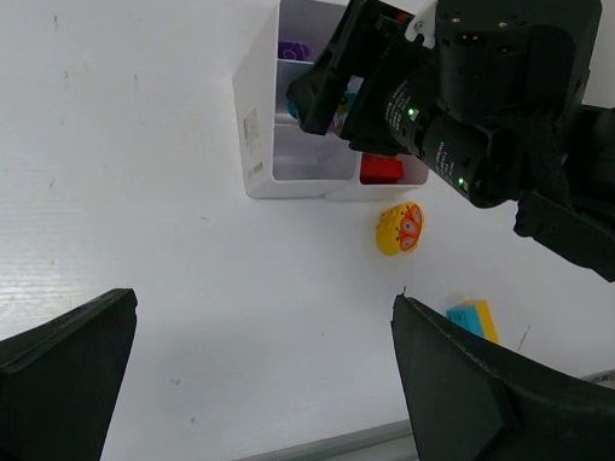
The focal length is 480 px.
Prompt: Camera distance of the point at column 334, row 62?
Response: Close to 339 millimetres.

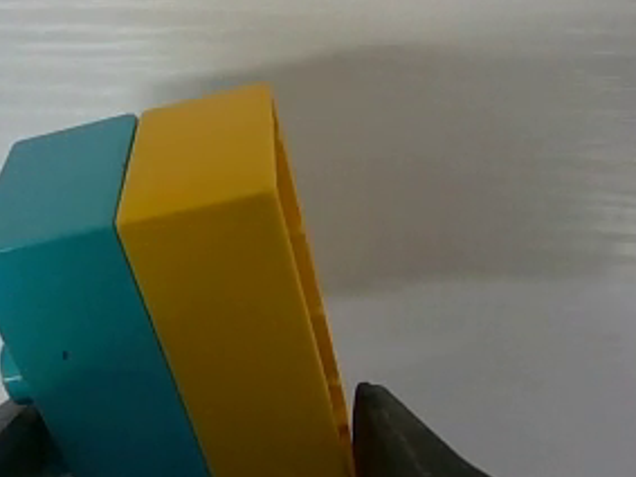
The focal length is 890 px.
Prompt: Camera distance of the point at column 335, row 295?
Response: Close to 177 millimetres.

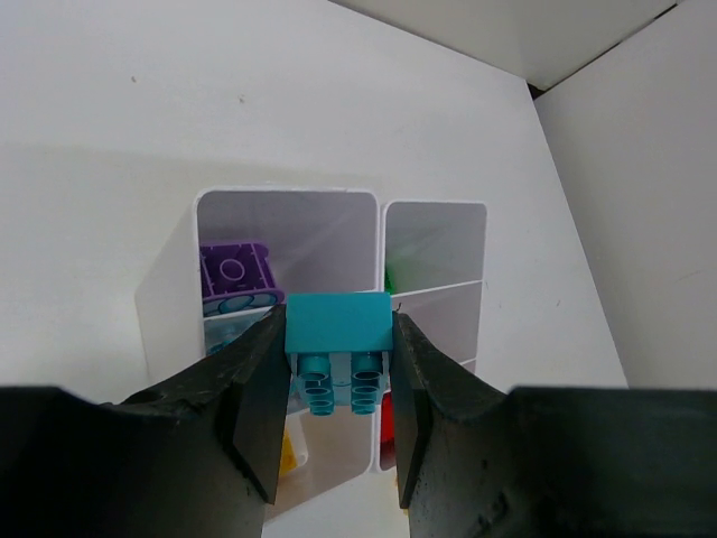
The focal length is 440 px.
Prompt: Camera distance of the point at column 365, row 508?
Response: Close to 322 millimetres.

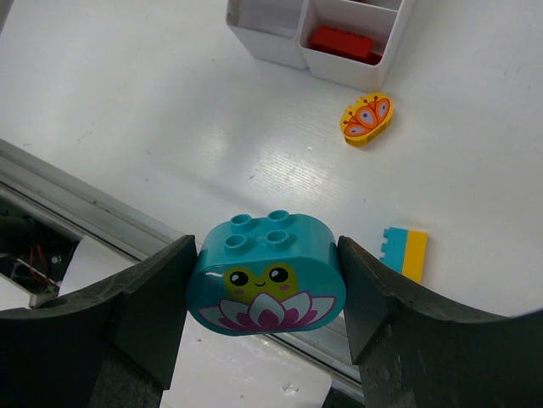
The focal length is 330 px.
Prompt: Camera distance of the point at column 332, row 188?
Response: Close to 406 millimetres.

